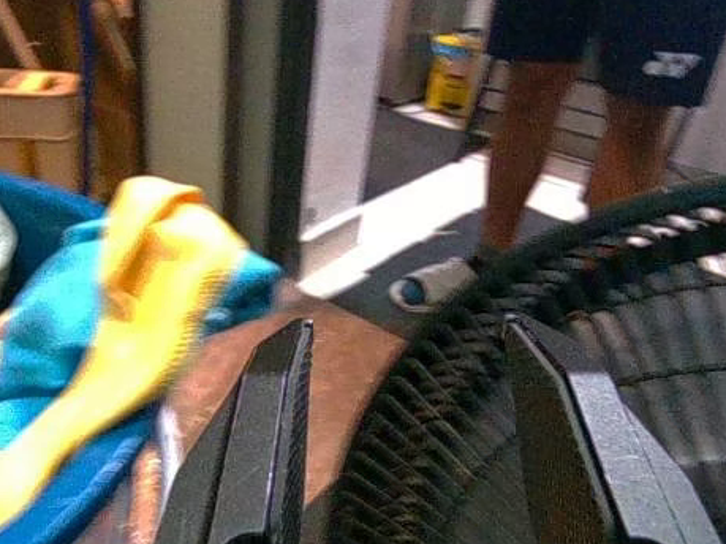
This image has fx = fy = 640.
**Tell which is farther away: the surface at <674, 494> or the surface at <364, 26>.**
It's the surface at <364, 26>.

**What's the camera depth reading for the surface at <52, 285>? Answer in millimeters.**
The surface at <52, 285> sits about 248 millimeters away.

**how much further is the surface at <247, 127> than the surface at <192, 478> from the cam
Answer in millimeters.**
Roughly 1042 millimeters farther from the camera.

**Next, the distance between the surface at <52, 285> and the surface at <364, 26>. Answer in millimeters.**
Roughly 1087 millimeters.

